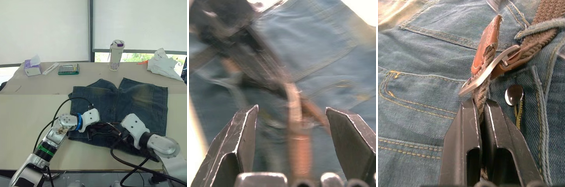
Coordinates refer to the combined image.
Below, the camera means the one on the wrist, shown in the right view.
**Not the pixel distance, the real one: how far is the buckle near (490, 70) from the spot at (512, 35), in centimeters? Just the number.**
10

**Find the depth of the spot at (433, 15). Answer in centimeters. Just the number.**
25

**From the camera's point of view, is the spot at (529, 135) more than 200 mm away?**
No.

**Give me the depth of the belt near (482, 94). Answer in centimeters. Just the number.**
8

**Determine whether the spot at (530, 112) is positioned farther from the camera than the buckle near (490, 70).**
Yes.

